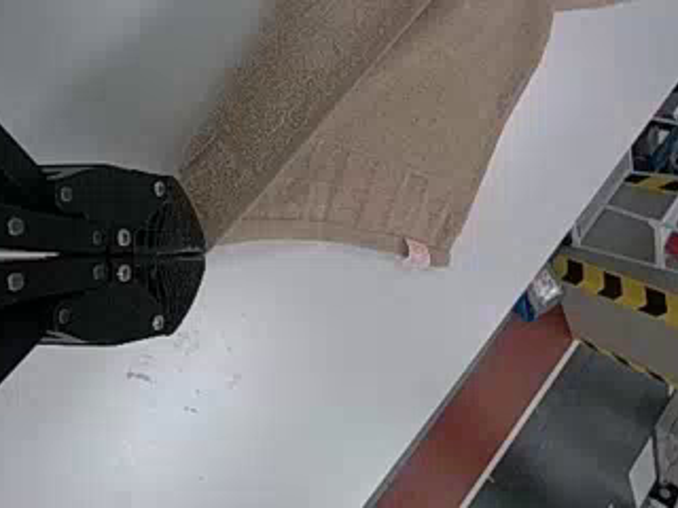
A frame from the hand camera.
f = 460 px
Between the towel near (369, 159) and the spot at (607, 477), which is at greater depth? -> The spot at (607, 477) lies farther out.
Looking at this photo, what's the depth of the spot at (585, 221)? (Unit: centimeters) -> That's 223.5 centimeters.
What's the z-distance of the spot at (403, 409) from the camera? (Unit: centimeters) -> The depth is 48.2 centimeters.
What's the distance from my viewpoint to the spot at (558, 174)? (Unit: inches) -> Its depth is about 20.3 inches.
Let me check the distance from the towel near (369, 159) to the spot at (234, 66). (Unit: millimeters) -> Around 116 millimeters.
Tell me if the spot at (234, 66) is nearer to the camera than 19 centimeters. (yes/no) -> No
